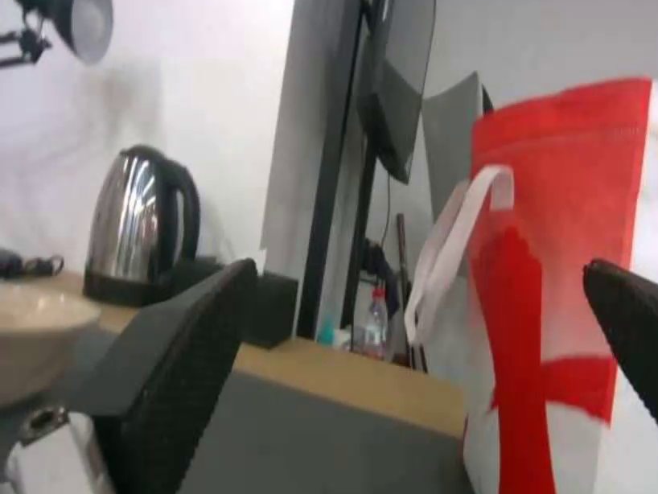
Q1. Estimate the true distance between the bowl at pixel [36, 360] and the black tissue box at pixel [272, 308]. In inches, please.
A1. roughly 15.7 inches

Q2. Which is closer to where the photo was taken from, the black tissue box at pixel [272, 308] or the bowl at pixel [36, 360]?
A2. I'd say the bowl.

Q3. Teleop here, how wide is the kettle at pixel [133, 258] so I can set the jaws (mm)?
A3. Maybe 203 millimeters.

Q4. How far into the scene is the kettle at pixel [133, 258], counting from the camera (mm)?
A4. Approximately 771 millimeters.

